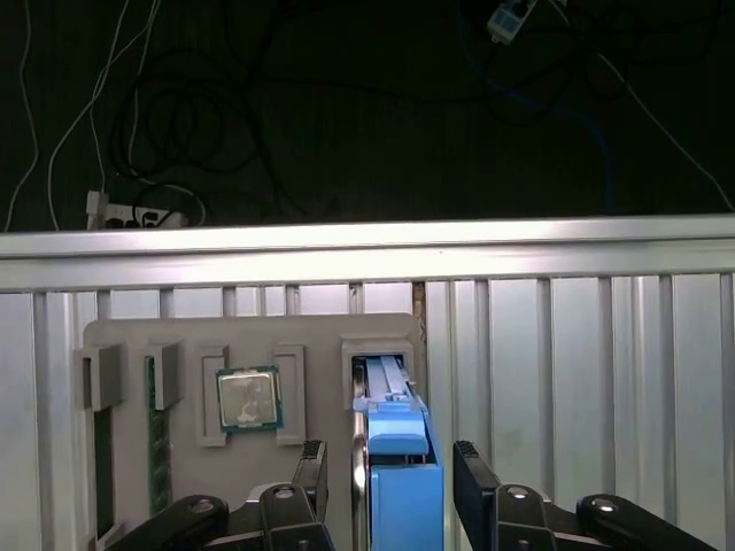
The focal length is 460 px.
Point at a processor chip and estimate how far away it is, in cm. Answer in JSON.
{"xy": [249, 400], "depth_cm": 26.6}
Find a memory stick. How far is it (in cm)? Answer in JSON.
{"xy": [156, 426], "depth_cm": 25.9}
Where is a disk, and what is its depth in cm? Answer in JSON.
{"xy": [402, 495], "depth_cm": 12.8}
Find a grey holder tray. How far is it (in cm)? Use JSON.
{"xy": [311, 338], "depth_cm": 27.9}
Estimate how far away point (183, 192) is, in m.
1.118
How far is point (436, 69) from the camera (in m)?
1.119
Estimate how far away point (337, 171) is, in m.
1.119
